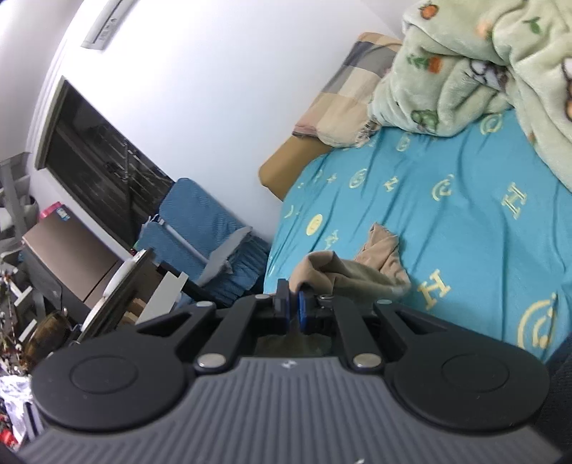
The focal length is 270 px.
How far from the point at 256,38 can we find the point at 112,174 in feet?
4.855

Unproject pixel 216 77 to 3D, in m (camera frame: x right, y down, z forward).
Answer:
(-0.416, -0.806, 1.296)

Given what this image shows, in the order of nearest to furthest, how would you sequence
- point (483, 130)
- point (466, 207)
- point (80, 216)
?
1. point (466, 207)
2. point (483, 130)
3. point (80, 216)

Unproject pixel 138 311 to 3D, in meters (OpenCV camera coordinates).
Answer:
(-0.539, 0.322, 0.793)

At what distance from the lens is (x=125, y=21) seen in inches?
43.31

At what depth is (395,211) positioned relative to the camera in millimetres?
514

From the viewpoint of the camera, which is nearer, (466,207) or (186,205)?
(466,207)

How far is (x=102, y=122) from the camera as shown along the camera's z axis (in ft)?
5.089

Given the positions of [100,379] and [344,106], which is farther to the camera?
[344,106]

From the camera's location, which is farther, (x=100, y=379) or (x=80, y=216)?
(x=80, y=216)

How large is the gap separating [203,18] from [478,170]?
154.5 centimetres

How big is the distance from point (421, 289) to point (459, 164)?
0.284 meters

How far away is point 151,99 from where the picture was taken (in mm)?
1359

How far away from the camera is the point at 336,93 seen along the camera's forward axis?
3.639ft

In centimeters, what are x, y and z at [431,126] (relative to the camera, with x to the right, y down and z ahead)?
(33.1, -22.2, 53.3)

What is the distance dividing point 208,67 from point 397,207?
1.316 meters

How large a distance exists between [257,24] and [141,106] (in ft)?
2.877

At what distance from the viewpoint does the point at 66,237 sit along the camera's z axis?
160.4cm

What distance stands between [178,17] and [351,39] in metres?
1.018

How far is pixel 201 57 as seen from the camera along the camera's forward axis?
1.241 metres

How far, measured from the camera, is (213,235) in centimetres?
167.3

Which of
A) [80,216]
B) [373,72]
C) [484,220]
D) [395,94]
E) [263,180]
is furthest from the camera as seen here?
[80,216]

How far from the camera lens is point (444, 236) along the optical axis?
36.6cm
